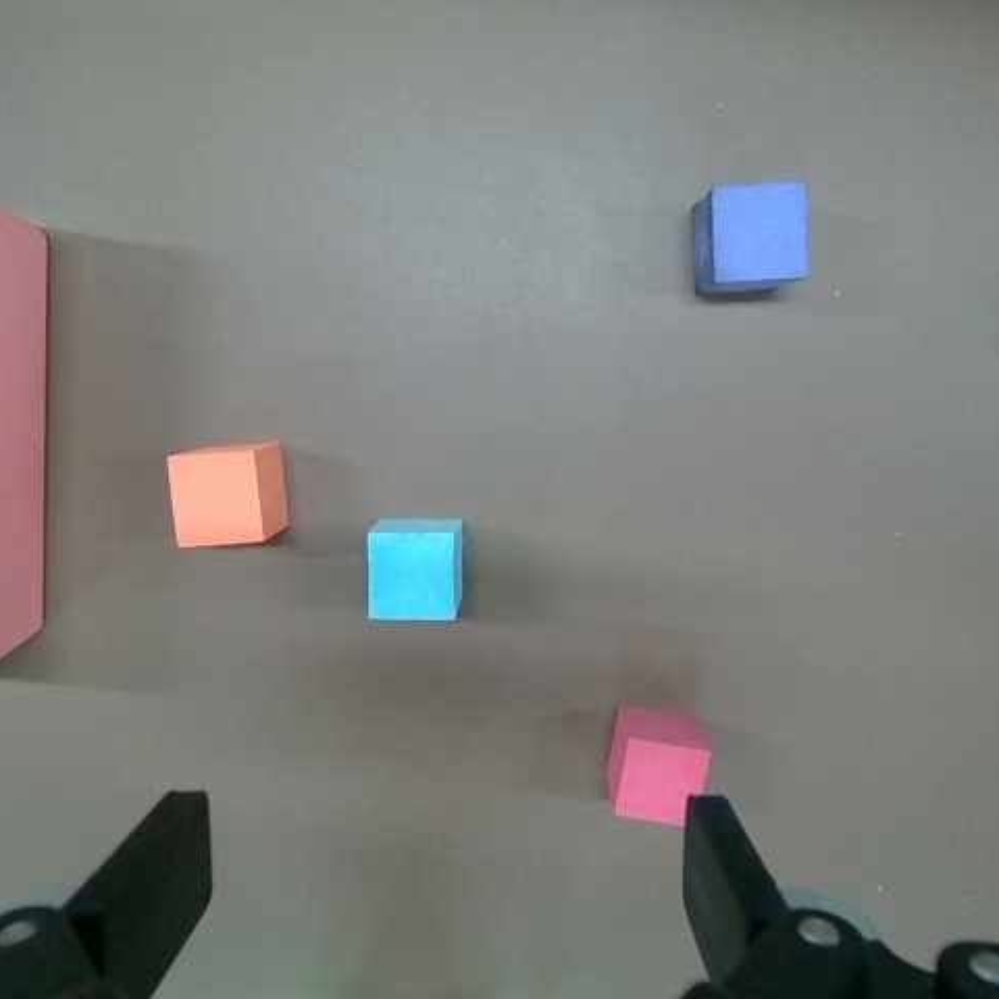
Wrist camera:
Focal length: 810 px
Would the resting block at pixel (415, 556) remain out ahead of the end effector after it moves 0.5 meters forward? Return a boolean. False
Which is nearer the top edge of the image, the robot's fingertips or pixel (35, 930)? The robot's fingertips are closer to the top edge than pixel (35, 930).
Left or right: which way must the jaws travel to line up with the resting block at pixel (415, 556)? The answer is left.
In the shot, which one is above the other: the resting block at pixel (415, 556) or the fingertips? In the shot, the resting block at pixel (415, 556) is above the fingertips.
